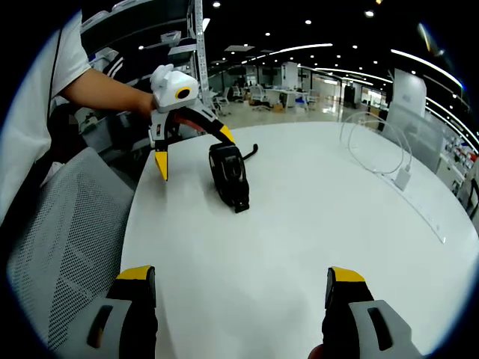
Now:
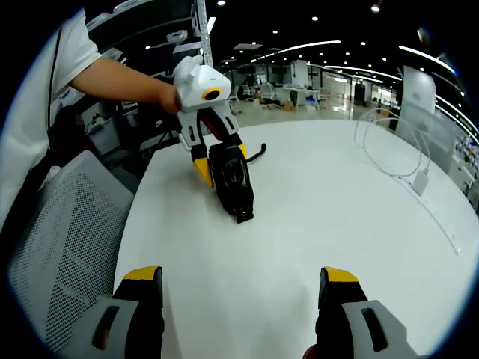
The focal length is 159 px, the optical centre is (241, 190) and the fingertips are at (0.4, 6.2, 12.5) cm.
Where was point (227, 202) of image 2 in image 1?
[226, 194]
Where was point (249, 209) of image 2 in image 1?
[245, 199]
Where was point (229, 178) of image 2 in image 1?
[229, 172]
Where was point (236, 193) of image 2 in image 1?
[234, 186]
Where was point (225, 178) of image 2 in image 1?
[225, 172]
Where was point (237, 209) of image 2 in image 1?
[235, 201]
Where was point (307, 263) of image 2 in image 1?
[301, 261]
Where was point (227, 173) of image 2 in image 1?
[227, 168]
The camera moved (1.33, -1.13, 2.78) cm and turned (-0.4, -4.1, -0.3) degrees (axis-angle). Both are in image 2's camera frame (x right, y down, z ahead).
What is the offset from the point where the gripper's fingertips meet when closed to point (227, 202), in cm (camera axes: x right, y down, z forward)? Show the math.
Same point in image 1: (226, 194)
Lens distortion: small
Corrected for the turn = (226, 194) rotated by (0.4, 4.1, 0.3) degrees = (237, 193)
Shift in x = 237 - 227 = 10 px
Pixels from centre = 237 - 241 = -4 px
Depth = (focal length · move right - pixels from centre · move ahead) / shift = (159 · 1.33 - (-4) · 2.78) / 10 = (211.47 - (-11.12)) / 10 = 222.59 / 10 = 22.3 cm
Right of the camera = (x - centre x) · depth / focal length = (227 - 241) · 22.3 / 159 = -2.0 cm
Down from the camera = (y - centre y) · depth / focal length = (202 - 190) · 22.3 / 159 = 1.7 cm
From the fingertips = (right, down, depth) - fingertips = (-2.0, 1.7, 22.3) - (0.4, 6.2, 12.5) = (-2.4, -4.5, 9.8) cm
Between the fingers? no
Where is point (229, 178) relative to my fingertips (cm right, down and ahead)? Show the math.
Same point in image 1: (229, 172)
Lens distortion: too large to triangulate
Estimated depth ≈ 19.7 cm
Right of the camera = (x - centre x) · depth / focal length = (229 - 241) · 19.7 / 159 = -1.5 cm
Down from the camera = (y - centre y) · depth / focal length = (178 - 190) · 19.7 / 159 = -1.5 cm
From the fingertips = (right, down, depth) - fingertips = (-1.5, -1.5, 19.7) - (0.4, 6.2, 12.5) = (-1.9, -7.7, 7.2) cm
Between the fingers? no
